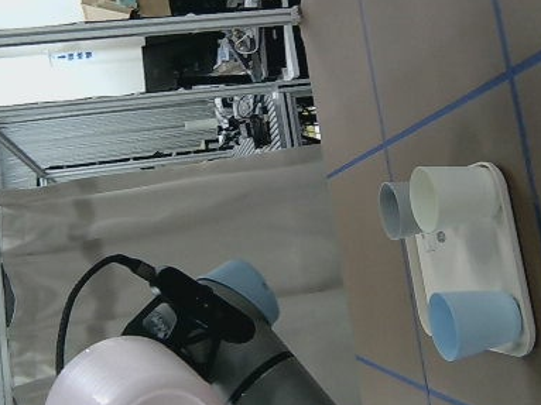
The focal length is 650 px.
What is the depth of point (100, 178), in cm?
197.2
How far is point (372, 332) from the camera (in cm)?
127.8
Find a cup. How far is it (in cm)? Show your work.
Position in the image: (472, 321)
Opposite edges: (431, 327), (521, 320)
Apparent span = sqrt((521 - 431)**2 + (327 - 320)**2) = 90 px
Real span ~ 10.1 cm
Depth = focal length * real span / apparent span = 650 * 10.1 / 90 = 72.9 cm
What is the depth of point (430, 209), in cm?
75.2
